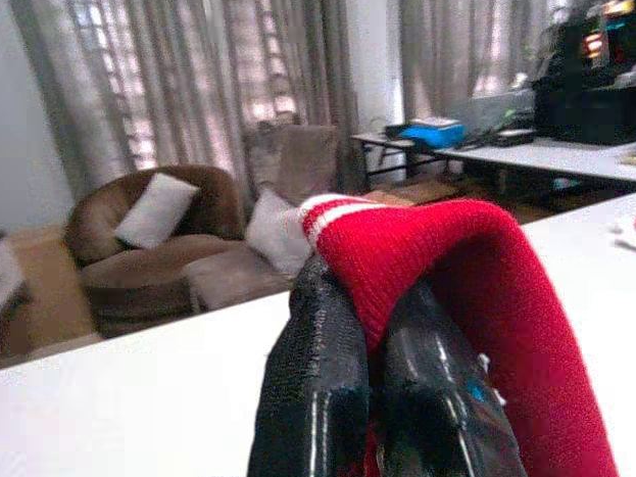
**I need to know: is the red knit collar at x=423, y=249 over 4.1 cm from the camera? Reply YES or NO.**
YES.

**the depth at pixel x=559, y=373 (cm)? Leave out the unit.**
8

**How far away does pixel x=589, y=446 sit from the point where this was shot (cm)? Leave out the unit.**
8

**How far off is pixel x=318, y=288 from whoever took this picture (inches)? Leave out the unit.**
3

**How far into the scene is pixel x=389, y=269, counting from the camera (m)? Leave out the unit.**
0.07

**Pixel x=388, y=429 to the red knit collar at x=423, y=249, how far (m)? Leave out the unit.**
0.03

